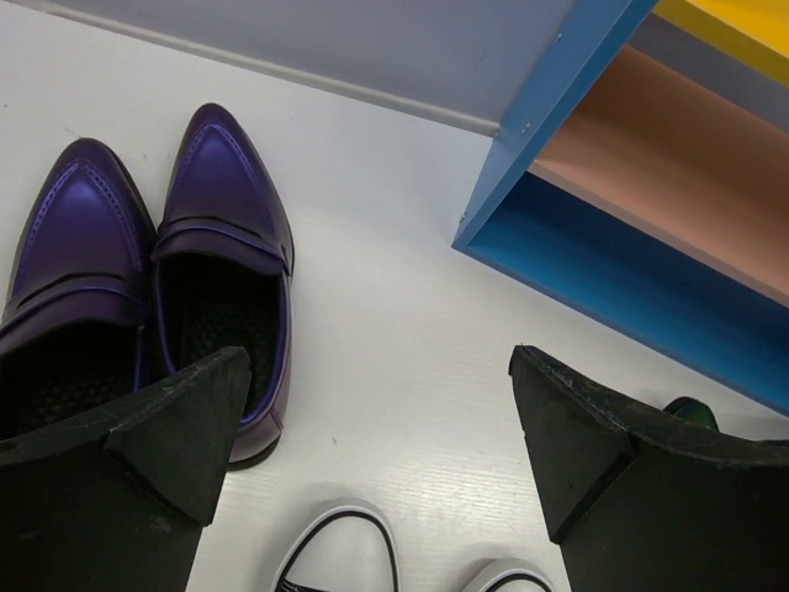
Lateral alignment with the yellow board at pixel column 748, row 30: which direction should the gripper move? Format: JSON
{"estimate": "right"}
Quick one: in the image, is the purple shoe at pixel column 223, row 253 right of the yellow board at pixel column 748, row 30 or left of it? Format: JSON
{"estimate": "left"}
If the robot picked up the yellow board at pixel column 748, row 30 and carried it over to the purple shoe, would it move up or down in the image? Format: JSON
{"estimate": "down"}
